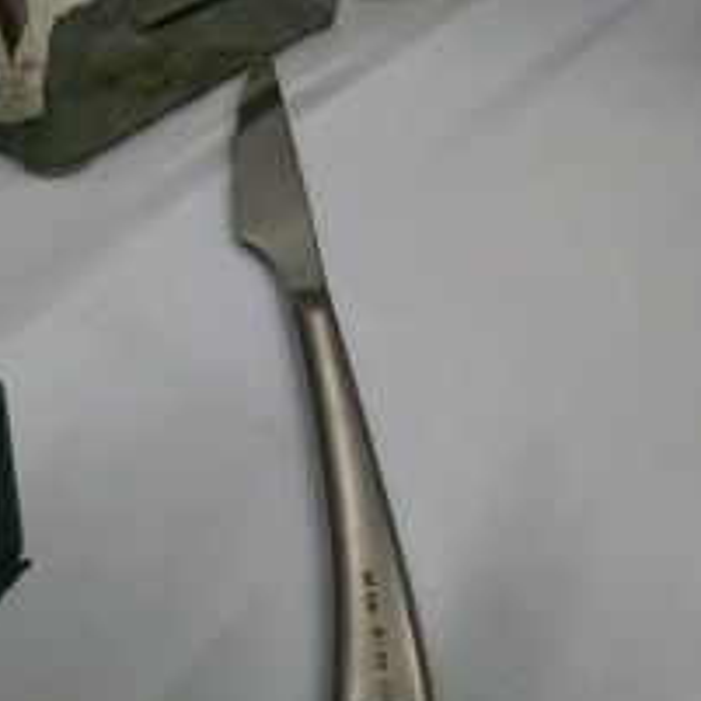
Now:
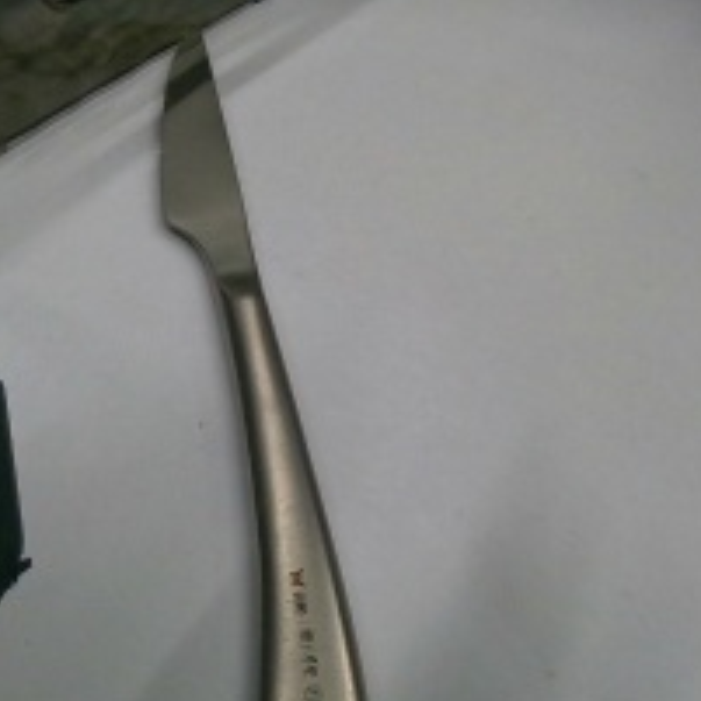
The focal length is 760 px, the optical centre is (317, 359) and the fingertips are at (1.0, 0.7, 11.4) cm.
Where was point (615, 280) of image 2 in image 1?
[670, 307]
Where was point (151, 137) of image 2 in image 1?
[225, 156]
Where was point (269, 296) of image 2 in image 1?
[338, 311]
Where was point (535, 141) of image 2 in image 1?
[593, 172]
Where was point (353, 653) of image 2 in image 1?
[421, 650]
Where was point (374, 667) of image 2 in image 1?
[437, 663]
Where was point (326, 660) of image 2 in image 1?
[396, 657]
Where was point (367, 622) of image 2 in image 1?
[430, 621]
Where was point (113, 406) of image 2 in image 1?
[189, 409]
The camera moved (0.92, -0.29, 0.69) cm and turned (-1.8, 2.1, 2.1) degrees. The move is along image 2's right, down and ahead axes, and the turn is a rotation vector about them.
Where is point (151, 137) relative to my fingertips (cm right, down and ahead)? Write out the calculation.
In image 1: (225, 156)
Lens distortion: small
With the camera's turn undone = (225, 156) rotated by (1.8, -2.1, -2.1) degrees = (188, 133)
Parallax in x = 188 − 151 = 37 px
Pixels from centre = 188 − 317 = -129 px
Depth = (focal length × move right − pixels from centre × move ahead) / parallax = (760 × 0.92 − (-129) × 0.69) / 37 = (699.2 − (-89.01)) / 37 = 788.21 / 37 = 21.3 cm
Right of the camera = (x − centre x) × depth / focal length = (151 − 317) × 21.3 / 760 = -4.7 cm
Down from the camera = (y − centre y) × depth / focal length = (137 − 359) × 21.3 / 760 = -6.2 cm
Offset = (right, down, depth) − fingertips = (-4.7, -6.2, 21.3) − (1.0, 0.7, 11.4) = (-5.7, -6.9, 9.9) cm
Between the fingers? no
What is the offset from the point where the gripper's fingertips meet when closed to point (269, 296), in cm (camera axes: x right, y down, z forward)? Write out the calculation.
In image 1: (338, 311)
Lens distortion: small
With the camera's turn undone = (338, 311) rotated by (1.8, -2.1, -2.1) degrees = (308, 287)
Parallax in x = 308 − 269 = 39 px
Pixels from centre = 308 − 317 = -9 px
Depth = (focal length × move right − pixels from centre × move ahead) / parallax = (760 × 0.92 − (-9) × 0.69) / 39 = (699.2 − (-6.21)) / 39 = 705.41 / 39 = 18.1 cm
Right of the camera = (x − centre x) × depth / focal length = (269 − 317) × 18.1 / 760 = -1.1 cm
Down from the camera = (y − centre y) × depth / focal length = (296 − 359) × 18.1 / 760 = -1.5 cm
Offset = (right, down, depth) − fingertips = (-1.1, -1.5, 18.1) − (1.0, 0.7, 11.4) = (-2.1, -2.2, 6.7) cm
Between the fingers? no
